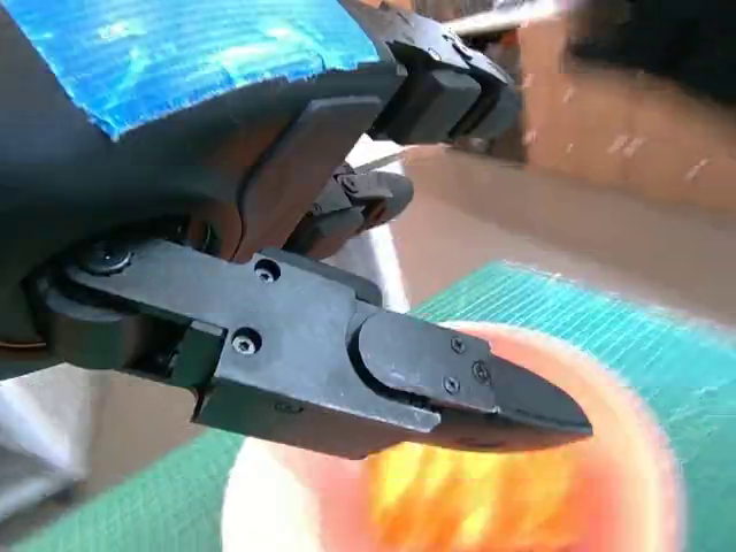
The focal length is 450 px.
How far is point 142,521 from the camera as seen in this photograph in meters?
0.333

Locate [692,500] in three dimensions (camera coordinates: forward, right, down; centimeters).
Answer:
(25.3, 18.5, 12.6)

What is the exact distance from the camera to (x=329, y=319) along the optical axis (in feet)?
0.255

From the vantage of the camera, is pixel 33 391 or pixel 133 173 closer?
pixel 133 173

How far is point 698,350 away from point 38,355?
1.359ft

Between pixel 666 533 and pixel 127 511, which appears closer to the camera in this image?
pixel 666 533

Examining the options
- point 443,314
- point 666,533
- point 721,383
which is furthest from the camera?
point 443,314

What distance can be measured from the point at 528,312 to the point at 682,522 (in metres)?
0.218

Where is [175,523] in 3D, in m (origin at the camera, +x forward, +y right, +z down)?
(0.324, -0.139, 0.178)

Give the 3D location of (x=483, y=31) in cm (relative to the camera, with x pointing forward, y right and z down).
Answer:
(214.8, 56.2, -118.8)

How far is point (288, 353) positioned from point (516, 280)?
45.6cm

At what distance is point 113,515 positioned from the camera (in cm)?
34.5

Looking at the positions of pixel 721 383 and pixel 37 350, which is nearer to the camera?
pixel 37 350

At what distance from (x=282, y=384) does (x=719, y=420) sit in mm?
339

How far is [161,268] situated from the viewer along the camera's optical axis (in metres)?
0.065

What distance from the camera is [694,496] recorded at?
256 mm

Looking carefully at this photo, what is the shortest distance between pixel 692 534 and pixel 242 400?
28.4cm

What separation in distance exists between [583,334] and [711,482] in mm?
150

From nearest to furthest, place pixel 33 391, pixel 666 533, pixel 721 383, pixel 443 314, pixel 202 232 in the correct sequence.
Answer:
1. pixel 202 232
2. pixel 666 533
3. pixel 721 383
4. pixel 443 314
5. pixel 33 391

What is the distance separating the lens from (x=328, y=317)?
7.8 cm

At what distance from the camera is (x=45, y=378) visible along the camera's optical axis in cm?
123.4

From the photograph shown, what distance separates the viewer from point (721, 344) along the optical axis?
0.344m

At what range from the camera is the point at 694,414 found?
0.300 metres
